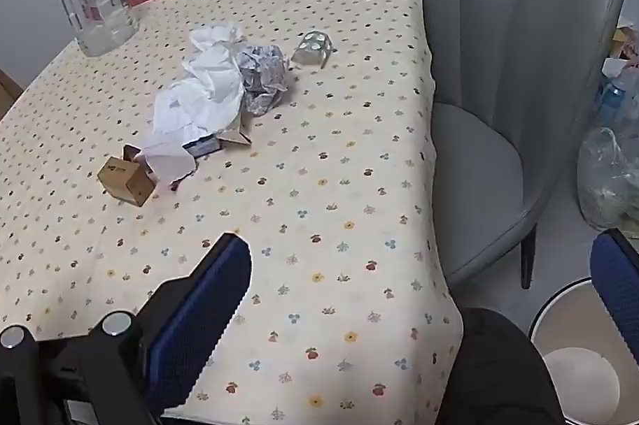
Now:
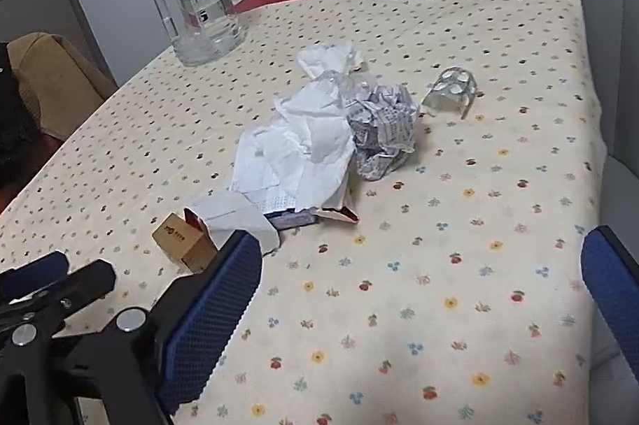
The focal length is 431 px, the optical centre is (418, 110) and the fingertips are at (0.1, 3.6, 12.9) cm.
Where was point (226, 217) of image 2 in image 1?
[156, 147]
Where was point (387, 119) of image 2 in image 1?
[267, 65]
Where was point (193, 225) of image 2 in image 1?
[130, 160]
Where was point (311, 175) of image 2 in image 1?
[215, 111]
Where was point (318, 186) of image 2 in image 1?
[221, 118]
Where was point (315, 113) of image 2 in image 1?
[214, 68]
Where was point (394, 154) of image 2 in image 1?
[273, 93]
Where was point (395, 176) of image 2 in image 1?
[275, 111]
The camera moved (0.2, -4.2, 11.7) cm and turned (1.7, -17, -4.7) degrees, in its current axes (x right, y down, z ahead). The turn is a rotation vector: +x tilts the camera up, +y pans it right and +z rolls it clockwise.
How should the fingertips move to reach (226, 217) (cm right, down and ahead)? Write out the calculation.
Match in image 1: (156, 147)
Lens distortion: too large to triangulate
Depth by eye ≈ 25.9 cm
Right of the camera ≈ -12.7 cm
Down from the camera ≈ 7.1 cm
Offset = (right, down, depth) − fingertips = (-12.7, 7.1, 25.9) − (0.1, 3.6, 12.9) = (-12.8, 3.5, 13.0) cm
Would closing now pinch that exact spot? no
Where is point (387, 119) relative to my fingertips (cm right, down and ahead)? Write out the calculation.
Match in image 1: (267, 65)
Lens distortion: too large to triangulate
Depth by eye ≈ 29.3 cm
Right of the camera = (x − centre x) × depth ÷ focal length = (387 − 418) × 29.3 ÷ 431 = -2.1 cm
Down from the camera = (y − centre y) × depth ÷ focal length = (119 − 110) × 29.3 ÷ 431 = 0.6 cm
Offset = (right, down, depth) − fingertips = (-2.1, 0.6, 29.3) − (0.1, 3.6, 12.9) = (-2.2, -3.0, 16.4) cm
Would closing now pinch that exact spot? no
